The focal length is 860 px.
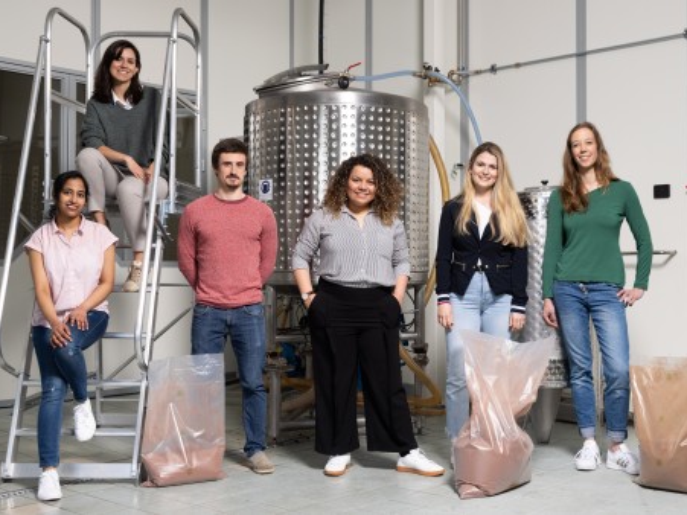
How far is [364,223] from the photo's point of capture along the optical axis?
3.46 m

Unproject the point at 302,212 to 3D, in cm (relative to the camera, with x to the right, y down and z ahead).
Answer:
(-19, -21, 401)

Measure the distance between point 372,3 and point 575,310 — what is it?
3.33m

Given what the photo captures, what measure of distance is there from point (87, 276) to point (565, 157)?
6.43ft

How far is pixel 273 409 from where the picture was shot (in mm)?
4097

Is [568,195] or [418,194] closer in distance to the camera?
[568,195]

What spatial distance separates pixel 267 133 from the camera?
4.13 metres

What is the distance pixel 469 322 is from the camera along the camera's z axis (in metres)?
3.45

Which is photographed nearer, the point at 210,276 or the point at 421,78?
the point at 210,276

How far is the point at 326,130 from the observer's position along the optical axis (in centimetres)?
400

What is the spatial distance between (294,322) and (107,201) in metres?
2.30

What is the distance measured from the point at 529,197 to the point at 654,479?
1477 millimetres

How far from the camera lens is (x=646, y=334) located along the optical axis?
451 cm

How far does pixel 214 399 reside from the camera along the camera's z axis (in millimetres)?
3333

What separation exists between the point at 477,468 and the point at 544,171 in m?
2.37

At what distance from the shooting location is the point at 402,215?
13.5 ft

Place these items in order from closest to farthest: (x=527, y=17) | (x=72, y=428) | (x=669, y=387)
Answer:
1. (x=669, y=387)
2. (x=72, y=428)
3. (x=527, y=17)

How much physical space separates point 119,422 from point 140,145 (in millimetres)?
1476

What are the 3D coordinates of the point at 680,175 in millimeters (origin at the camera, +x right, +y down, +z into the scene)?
(1742, -422, 4423)

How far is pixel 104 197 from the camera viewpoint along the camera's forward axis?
3.72 metres

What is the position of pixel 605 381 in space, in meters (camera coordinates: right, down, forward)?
(1.06, 0.50, 3.48)

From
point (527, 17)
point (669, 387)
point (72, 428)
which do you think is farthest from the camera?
point (527, 17)

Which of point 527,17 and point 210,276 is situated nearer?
point 210,276
